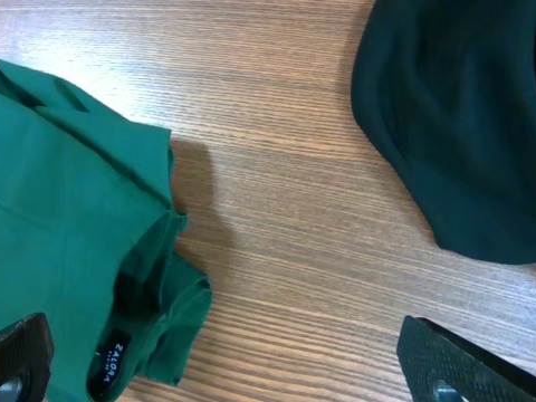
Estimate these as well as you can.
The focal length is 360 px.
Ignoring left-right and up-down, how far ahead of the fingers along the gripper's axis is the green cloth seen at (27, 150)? 176 mm
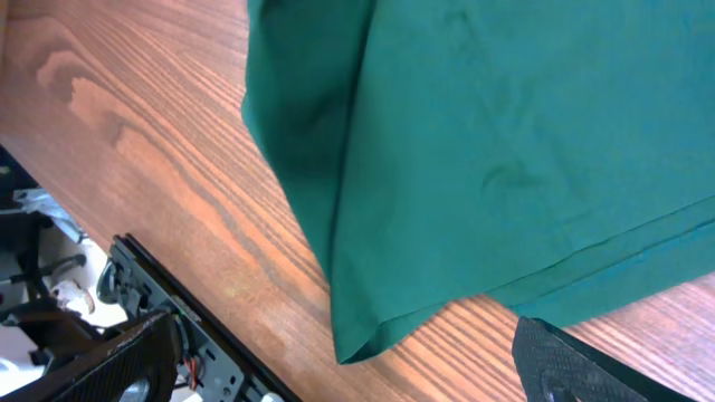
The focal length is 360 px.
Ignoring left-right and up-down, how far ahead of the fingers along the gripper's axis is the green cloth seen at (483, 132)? 162 mm
